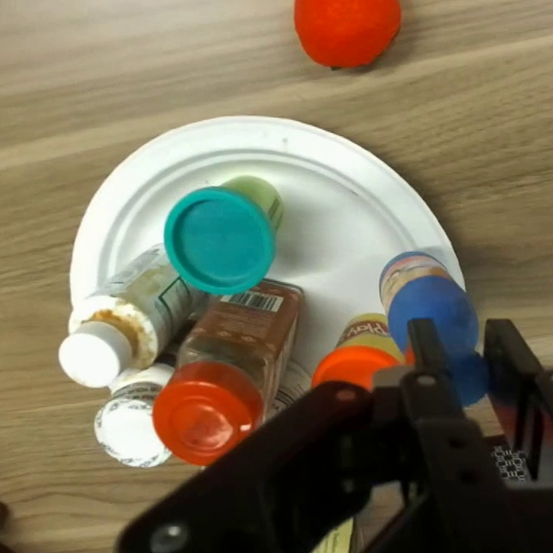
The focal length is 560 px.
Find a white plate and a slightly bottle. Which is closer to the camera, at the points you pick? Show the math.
White plate: at (359, 217), depth ≈ 30.1 cm
Slightly bottle: at (127, 319), depth ≈ 25.2 cm
Compare the depths: 25.2 < 30.1
Answer: slightly bottle
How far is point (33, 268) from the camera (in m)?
0.335
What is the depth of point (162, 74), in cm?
28.4
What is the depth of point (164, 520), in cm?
8.6
